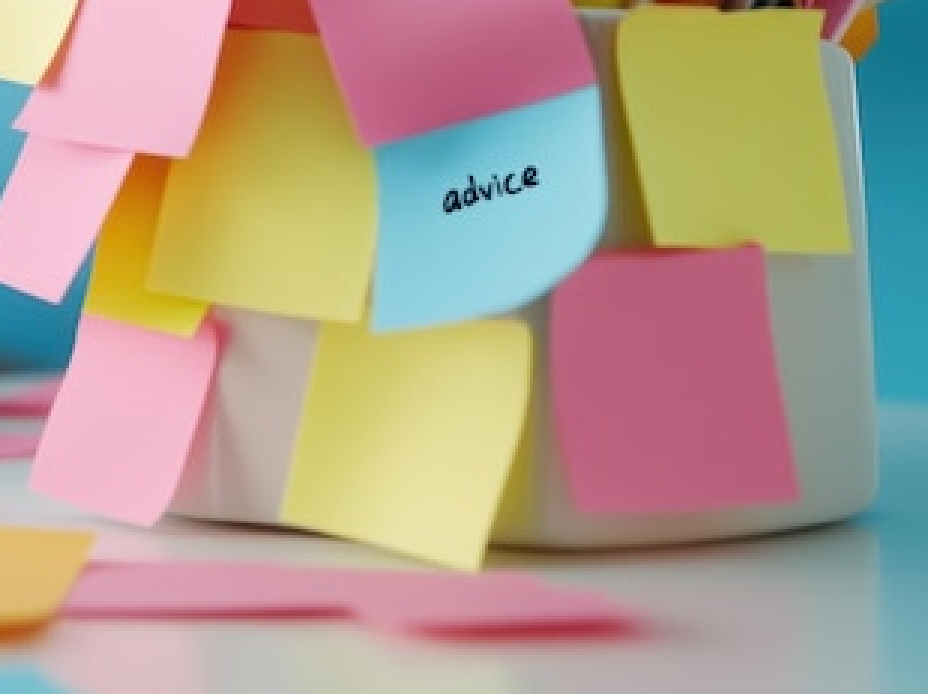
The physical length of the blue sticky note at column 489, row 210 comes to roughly 73mm.
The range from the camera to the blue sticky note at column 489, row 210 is 700mm.
